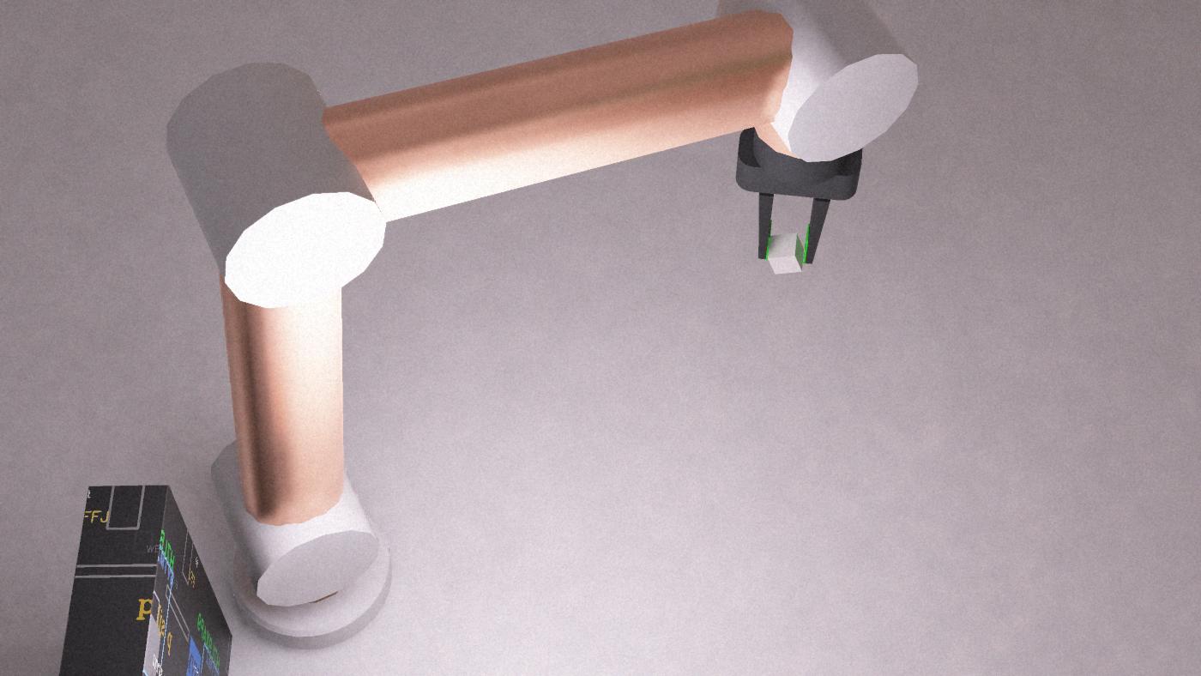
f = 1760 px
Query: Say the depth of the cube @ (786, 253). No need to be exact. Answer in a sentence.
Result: The depth is 146 cm.
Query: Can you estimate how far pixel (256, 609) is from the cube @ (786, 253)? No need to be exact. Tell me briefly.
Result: Roughly 54 cm in a straight line.
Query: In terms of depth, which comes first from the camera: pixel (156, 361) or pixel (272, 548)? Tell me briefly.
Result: Should be pixel (272, 548).
